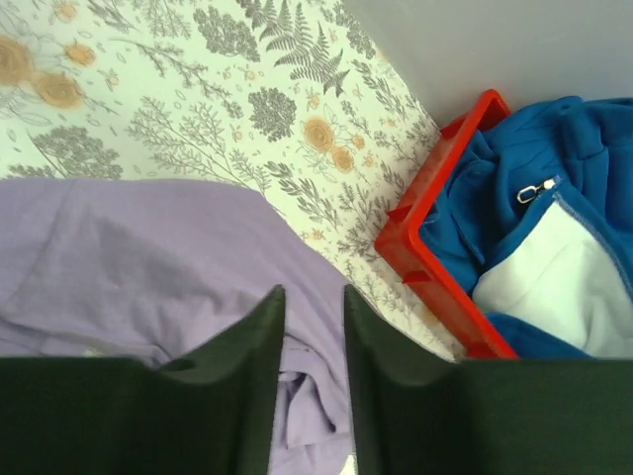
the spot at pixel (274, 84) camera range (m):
0.422
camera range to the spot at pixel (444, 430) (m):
0.040
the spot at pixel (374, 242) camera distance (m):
0.463
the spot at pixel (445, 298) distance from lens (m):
0.440
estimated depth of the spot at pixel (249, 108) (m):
0.401
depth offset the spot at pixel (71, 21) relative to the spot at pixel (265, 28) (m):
-0.106
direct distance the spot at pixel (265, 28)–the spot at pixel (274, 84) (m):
0.067
